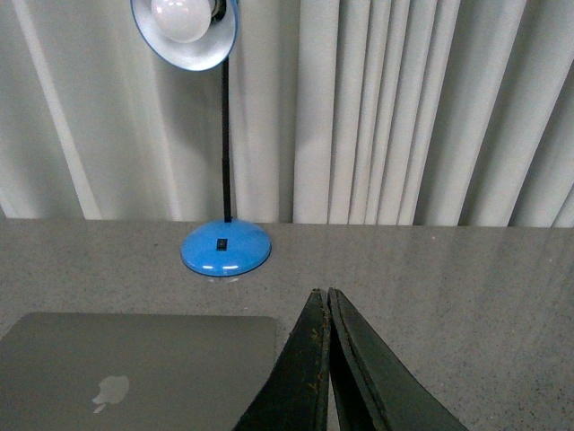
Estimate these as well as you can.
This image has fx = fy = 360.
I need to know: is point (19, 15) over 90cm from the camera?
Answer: No
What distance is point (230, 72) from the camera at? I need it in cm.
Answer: I'd say 49.0cm.
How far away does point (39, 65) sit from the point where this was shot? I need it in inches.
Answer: It's roughly 19.1in from the lens.
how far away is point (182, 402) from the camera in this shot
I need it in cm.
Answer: That's 34.0cm.
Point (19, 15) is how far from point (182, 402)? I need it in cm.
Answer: Best guess: 51.6cm.
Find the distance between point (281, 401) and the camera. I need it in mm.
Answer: Roughly 60mm.
